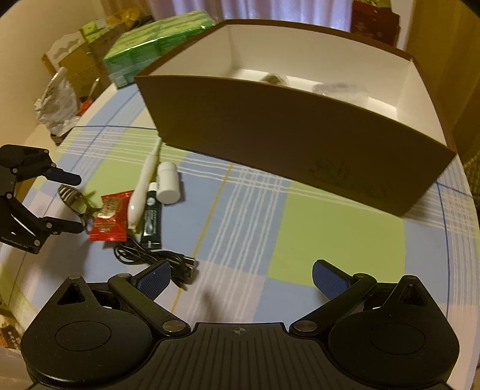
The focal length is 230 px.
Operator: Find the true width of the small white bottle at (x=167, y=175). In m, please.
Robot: 0.025 m, roughly.
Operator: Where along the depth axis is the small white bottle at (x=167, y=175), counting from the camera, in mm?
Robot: It's roughly 247 mm from the lens.
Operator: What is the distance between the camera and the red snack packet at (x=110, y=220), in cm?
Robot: 21.8 cm from the camera.
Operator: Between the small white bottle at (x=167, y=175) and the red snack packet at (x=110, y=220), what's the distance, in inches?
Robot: 3.3 in
